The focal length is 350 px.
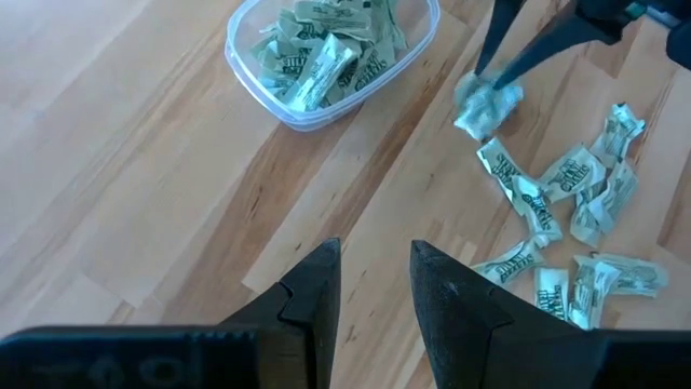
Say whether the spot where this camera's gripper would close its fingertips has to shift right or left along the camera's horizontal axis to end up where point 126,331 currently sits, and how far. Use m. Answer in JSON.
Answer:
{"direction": "left", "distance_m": 0.033}

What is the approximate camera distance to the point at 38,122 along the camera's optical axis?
0.234 m

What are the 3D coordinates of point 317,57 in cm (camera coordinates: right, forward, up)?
(-2.0, 23.2, 9.3)

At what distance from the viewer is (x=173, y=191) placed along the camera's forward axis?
0.783 feet

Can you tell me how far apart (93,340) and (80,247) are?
23.8cm

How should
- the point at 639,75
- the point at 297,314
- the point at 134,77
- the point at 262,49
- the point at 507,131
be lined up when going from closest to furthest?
1. the point at 297,314
2. the point at 262,49
3. the point at 134,77
4. the point at 507,131
5. the point at 639,75

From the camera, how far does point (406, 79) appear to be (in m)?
0.283

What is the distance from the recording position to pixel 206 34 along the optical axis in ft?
0.870

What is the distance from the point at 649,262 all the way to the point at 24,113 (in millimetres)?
475

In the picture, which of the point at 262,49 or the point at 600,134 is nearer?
the point at 262,49

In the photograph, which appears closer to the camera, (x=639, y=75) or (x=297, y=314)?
(x=297, y=314)

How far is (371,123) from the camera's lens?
0.271 meters

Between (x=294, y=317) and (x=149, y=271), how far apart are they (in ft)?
0.671

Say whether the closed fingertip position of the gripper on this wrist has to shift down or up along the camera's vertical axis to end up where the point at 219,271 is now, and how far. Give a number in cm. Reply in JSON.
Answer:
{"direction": "down", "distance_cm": 3.0}

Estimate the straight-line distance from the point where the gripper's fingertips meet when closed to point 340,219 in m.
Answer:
0.143

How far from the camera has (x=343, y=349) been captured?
235mm

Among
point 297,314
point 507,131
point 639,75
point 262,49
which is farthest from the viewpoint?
point 639,75

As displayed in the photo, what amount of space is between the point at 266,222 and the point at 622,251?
28.4 cm

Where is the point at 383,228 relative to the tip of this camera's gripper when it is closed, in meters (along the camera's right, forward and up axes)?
(0.016, 0.146, -0.003)

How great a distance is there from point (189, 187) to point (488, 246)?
0.728 feet

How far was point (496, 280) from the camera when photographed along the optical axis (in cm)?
25.3

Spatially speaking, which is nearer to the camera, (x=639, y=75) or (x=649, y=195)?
(x=649, y=195)

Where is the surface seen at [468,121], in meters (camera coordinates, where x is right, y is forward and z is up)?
(0.096, 0.278, 0.061)

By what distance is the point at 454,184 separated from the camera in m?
0.271

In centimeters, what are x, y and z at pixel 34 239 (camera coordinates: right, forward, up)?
(-20.0, 22.0, -2.6)

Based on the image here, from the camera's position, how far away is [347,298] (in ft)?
0.793

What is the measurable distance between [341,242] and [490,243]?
4.50 inches
